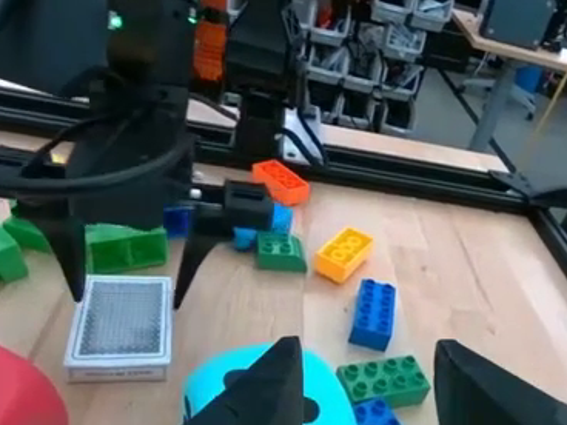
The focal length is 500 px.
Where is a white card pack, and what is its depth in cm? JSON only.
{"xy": [119, 345], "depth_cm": 33.9}
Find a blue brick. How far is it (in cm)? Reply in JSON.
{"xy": [376, 293], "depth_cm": 43.3}
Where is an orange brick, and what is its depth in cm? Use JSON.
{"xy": [287, 187], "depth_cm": 54.6}
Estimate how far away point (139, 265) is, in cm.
42.3
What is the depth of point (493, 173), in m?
0.690
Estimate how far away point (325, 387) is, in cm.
26.5
